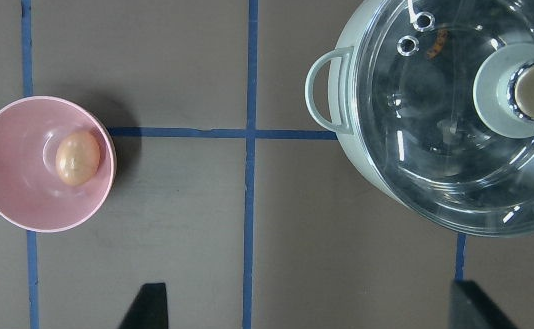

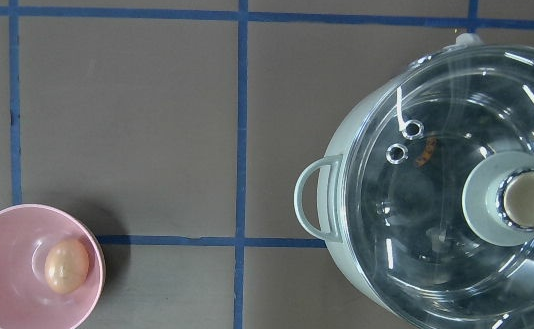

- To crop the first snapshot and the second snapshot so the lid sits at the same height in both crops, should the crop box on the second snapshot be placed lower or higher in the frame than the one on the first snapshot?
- lower
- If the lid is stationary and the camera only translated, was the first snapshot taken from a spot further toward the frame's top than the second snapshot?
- no
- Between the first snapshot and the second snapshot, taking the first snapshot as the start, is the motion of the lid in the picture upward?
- no
